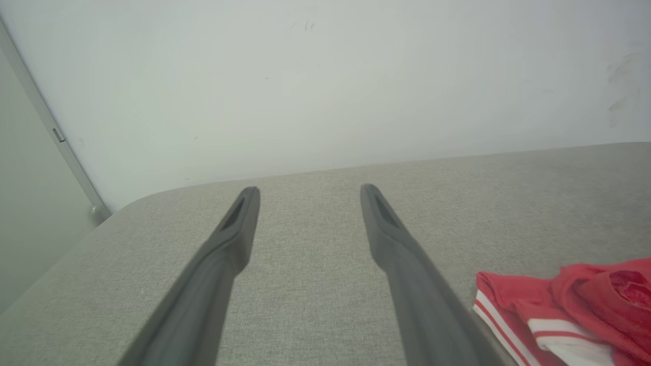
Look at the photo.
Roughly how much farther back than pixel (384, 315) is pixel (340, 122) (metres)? 0.40 meters
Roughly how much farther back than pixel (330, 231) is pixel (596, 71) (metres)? 0.24 meters
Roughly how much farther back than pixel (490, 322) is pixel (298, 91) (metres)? 0.39 meters
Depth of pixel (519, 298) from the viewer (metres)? 0.19 meters
